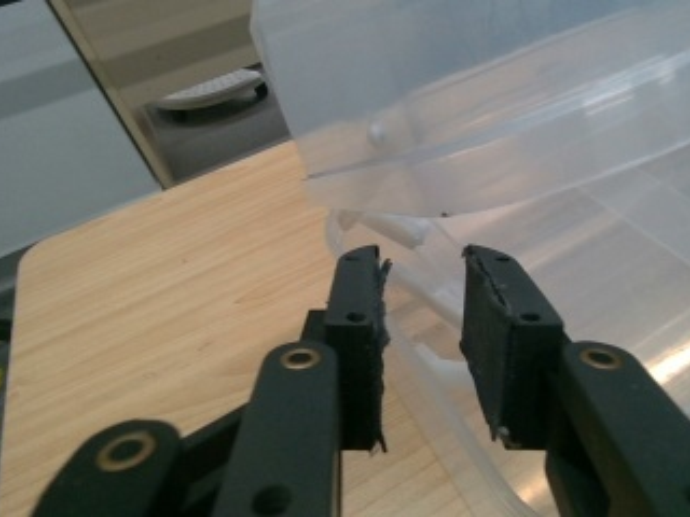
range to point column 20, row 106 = 117.7 centimetres.
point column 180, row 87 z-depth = 133.1 centimetres.
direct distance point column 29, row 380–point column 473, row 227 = 32.9 centimetres.
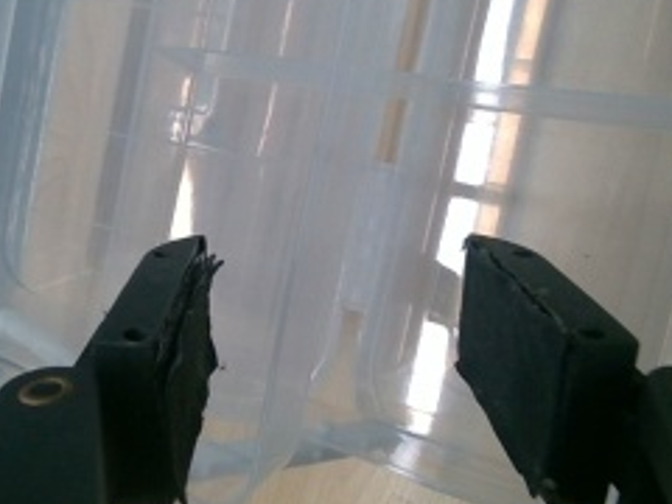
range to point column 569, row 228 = 28.1 centimetres.
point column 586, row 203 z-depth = 27.9 centimetres.
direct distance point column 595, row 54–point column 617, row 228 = 7.7 centimetres.
